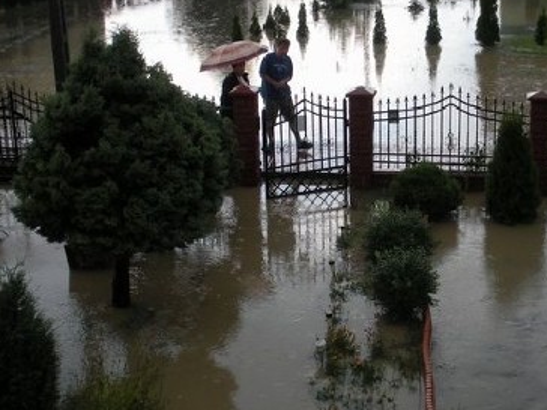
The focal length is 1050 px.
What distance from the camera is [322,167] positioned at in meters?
14.4

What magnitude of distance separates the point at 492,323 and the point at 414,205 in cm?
314

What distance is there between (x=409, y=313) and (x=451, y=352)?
0.73 meters

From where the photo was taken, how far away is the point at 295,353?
9.26 metres

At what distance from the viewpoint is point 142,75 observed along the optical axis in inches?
381

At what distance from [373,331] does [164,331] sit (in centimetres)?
196

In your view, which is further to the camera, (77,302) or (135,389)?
(77,302)

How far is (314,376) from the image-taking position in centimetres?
878

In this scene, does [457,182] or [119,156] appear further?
[457,182]

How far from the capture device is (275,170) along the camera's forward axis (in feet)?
47.5

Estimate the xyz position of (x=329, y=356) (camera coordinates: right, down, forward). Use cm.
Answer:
(49, 132, 906)

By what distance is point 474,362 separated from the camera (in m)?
8.94

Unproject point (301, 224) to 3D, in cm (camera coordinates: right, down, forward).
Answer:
(34, 24, 1294)

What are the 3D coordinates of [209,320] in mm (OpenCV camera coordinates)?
(-612, 1113, 10116)

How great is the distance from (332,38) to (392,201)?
16.2 meters

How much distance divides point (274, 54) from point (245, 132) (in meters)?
1.71

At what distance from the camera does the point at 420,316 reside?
386 inches

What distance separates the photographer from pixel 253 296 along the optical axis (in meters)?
10.7

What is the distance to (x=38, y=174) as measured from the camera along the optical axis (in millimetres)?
9691

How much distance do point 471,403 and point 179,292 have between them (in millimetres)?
3736

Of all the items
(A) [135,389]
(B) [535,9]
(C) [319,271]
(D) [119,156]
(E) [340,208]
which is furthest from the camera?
(B) [535,9]

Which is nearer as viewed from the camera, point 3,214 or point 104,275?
point 104,275

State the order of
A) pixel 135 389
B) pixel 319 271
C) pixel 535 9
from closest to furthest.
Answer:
pixel 135 389, pixel 319 271, pixel 535 9
